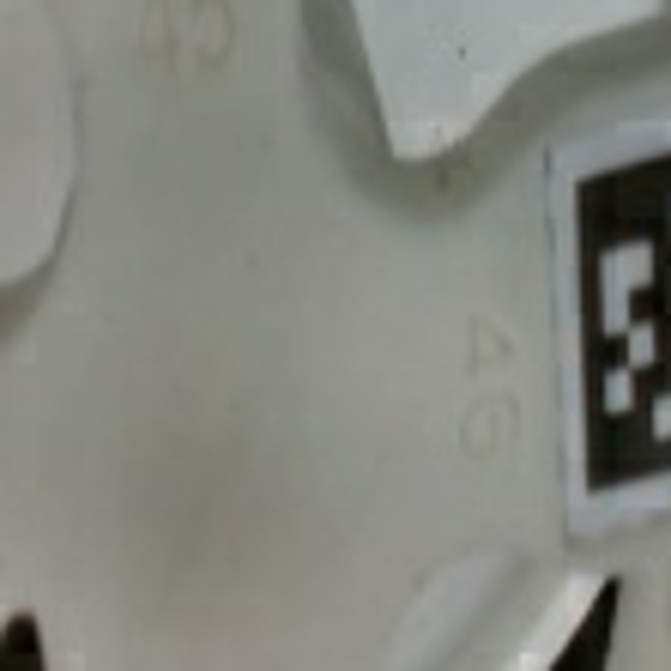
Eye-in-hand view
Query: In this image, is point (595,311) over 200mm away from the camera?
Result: No
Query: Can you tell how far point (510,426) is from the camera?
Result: It's 98mm away.
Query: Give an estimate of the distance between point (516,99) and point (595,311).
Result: I'd say 15mm.
